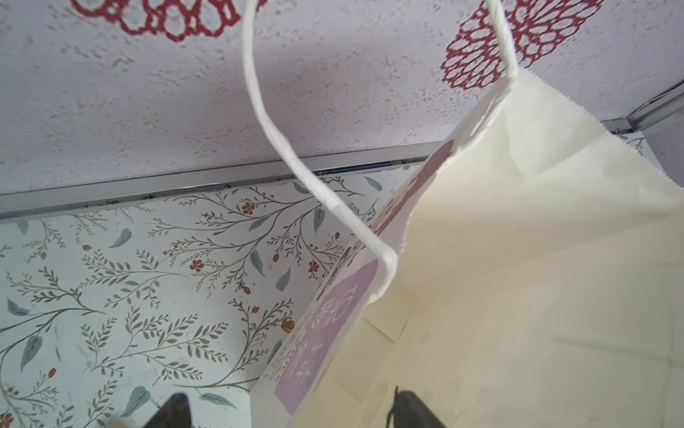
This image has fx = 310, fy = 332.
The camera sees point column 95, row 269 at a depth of 30.5 cm.
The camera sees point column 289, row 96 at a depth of 34.4 cm.
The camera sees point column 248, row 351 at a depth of 32.5 cm.
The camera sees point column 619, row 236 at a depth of 19.7 cm.
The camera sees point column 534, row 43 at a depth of 41.3 cm.
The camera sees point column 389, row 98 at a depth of 41.1 cm.
